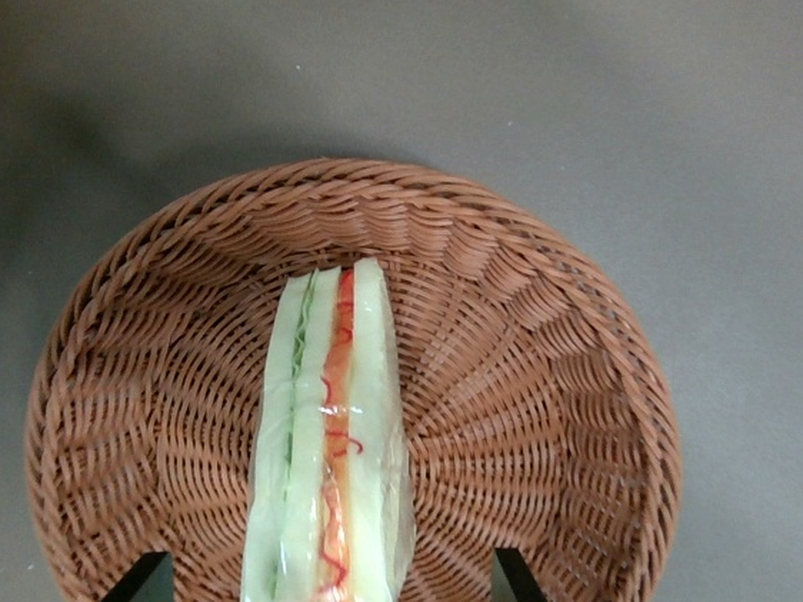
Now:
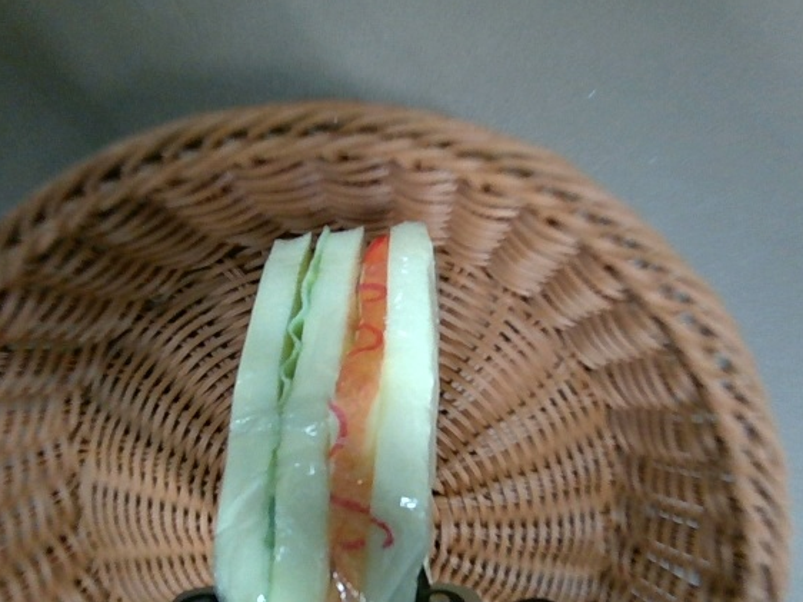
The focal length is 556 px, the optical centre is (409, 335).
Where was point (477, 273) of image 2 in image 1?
[437, 267]
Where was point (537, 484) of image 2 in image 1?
[499, 422]
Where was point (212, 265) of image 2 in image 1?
[240, 280]
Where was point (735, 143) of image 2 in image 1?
[624, 149]
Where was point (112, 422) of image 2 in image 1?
[176, 406]
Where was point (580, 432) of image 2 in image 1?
[529, 380]
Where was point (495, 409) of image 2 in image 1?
[460, 368]
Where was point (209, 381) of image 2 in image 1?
[245, 367]
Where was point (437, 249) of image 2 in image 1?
[405, 252]
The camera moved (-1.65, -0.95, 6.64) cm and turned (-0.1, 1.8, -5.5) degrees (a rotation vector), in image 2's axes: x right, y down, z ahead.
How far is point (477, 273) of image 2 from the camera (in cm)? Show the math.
Same point in image 1: (437, 267)
Lens distortion: small
Corrected for the turn = (437, 267) rotated by (0.1, -1.8, 5.5) degrees = (426, 268)
Shift in x = 426 - 477 = -51 px
Pixels from centre = 426 - 409 = 17 px
Depth = (focal length * move right - pixels from centre * move ahead) / shift = (556 * (-1.65) - 17 * 6.64) / (-51) = (-917.4 - 112.88) / (-51) = -1030.28 / (-51) = 20.2 cm
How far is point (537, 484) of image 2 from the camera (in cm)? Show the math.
Same point in image 1: (499, 422)
Lens distortion: small
Corrected for the turn = (499, 422) rotated by (0.1, -1.8, 5.5) degrees = (473, 428)
Shift in x = 473 - 537 = -64 px
Pixels from centre = 473 - 409 = 64 px
Depth = (focal length * move right - pixels from centre * move ahead) / shift = (556 * (-1.65) - 64 * 6.64) / (-64) = (-917.4 - 424.96) / (-64) = -1342.36 / (-64) = 21.0 cm
